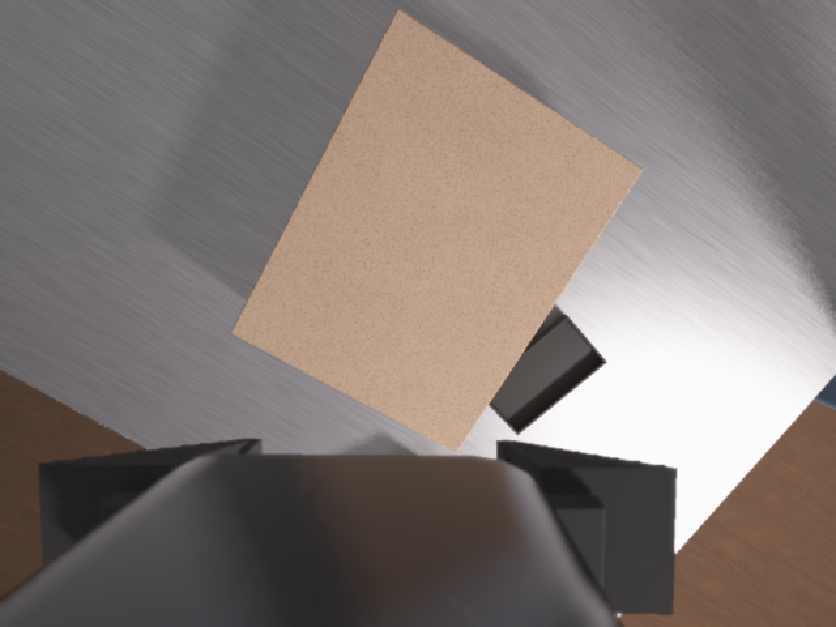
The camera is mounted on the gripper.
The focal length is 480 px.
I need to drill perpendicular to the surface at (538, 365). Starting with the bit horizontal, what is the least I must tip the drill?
90°
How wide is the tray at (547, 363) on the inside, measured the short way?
5.2 centimeters
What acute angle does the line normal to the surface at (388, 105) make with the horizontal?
90°
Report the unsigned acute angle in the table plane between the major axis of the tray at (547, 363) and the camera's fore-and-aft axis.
51°
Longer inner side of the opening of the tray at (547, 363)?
9.9 centimeters
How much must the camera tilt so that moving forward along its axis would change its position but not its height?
77°
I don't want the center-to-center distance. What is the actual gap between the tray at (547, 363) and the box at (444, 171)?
0.9 centimeters
